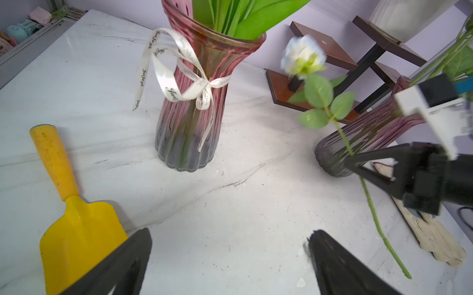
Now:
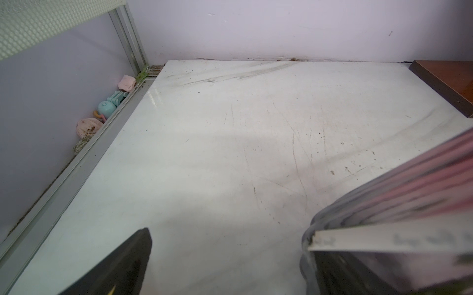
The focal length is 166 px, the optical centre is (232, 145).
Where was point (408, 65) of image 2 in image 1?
[265, 71]
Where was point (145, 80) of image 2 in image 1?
[63, 19]
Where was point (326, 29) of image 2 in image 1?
hidden
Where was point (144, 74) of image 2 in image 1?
[62, 13]
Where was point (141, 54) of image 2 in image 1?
out of view
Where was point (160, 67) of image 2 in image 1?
[80, 12]
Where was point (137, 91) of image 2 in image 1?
[53, 27]
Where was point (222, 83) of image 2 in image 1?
[140, 45]
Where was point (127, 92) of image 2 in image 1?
[41, 25]
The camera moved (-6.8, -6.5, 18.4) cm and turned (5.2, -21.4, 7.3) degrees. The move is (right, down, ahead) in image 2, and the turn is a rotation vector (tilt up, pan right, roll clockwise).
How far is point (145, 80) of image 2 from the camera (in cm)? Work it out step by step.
In image 1: (63, 19)
Lens distortion: small, but non-square pixels can throw off triangulation
Estimated depth ≈ 37.8 cm
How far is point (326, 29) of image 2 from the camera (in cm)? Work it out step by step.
In image 1: hidden, so can't triangulate
Estimated depth ≈ 34.0 cm
